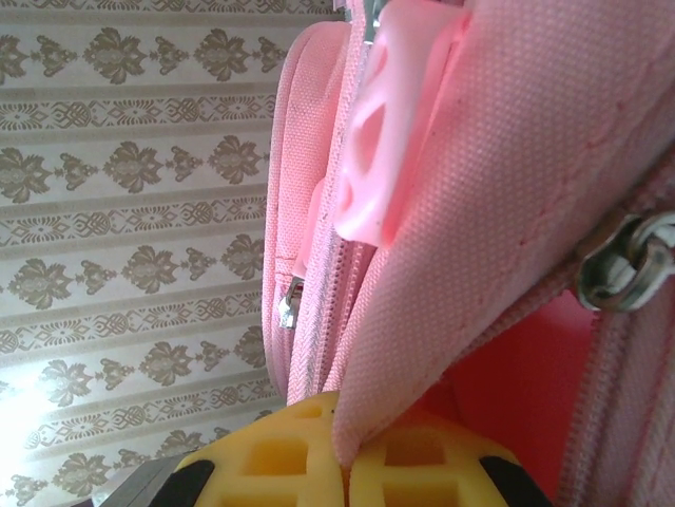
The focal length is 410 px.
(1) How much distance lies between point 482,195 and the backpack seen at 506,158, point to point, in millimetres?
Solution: 6 millimetres
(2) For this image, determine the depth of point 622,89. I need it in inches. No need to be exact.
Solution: 2 inches
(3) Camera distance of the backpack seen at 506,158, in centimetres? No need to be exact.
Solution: 6 centimetres
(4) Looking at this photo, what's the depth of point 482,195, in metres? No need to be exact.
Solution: 0.06 metres
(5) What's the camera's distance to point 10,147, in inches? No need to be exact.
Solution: 20 inches
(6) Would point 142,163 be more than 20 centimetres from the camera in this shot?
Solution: yes
